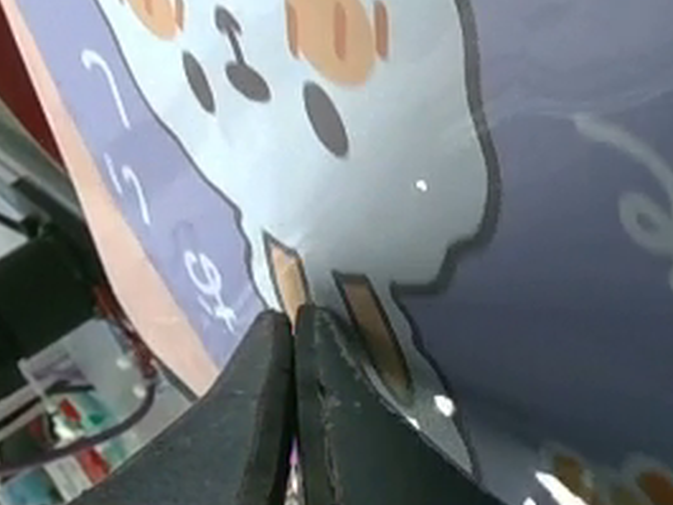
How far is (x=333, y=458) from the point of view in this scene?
0.295 ft

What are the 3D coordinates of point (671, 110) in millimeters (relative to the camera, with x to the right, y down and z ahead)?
(23, -10, 68)

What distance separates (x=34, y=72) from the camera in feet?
0.667

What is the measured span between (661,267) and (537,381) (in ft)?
0.097

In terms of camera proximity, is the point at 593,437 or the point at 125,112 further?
the point at 125,112

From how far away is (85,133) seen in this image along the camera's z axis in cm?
19.8

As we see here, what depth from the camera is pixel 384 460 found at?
0.295ft

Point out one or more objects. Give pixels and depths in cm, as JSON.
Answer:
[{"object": "tin lid", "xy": [580, 85], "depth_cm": 7.4}]

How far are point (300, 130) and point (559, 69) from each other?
0.050 m

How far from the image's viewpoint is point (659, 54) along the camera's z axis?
0.216 ft

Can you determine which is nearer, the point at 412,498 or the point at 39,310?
the point at 412,498

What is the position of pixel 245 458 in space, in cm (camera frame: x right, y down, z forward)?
(-0.8, 1.8, 9.0)

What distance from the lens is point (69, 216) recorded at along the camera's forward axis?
1.905 ft

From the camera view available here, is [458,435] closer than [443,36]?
No

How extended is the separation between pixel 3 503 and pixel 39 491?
0.095 feet

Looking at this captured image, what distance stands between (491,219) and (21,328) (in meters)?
0.528

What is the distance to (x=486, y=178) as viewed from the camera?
0.092 metres

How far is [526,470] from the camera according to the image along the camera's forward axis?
0.388ft
